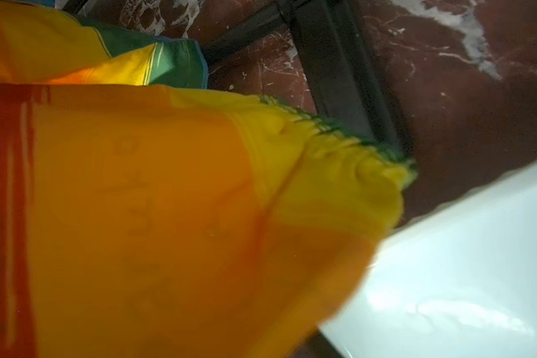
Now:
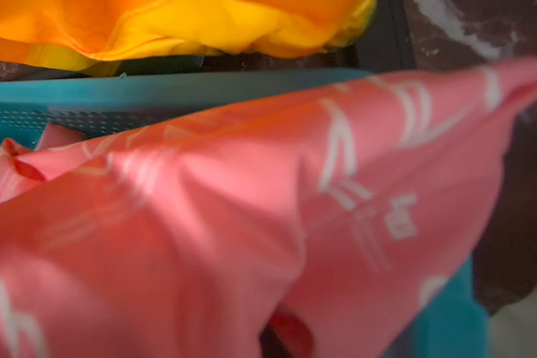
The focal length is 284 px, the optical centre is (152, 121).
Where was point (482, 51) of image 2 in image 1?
[444, 21]
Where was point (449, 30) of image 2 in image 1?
[411, 7]
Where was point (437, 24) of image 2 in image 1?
[399, 4]
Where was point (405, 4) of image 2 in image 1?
out of view
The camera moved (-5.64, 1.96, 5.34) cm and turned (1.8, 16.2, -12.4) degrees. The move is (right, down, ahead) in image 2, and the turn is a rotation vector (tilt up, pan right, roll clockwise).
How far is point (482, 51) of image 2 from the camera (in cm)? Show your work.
In image 1: (444, 21)
Lens distortion: small, but non-square pixels can throw off triangulation
Estimated depth ≈ 15.6 cm
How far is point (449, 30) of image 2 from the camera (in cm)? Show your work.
In image 1: (411, 7)
Lens distortion: small, but non-square pixels can throw off triangulation
Estimated depth ≈ 16.3 cm
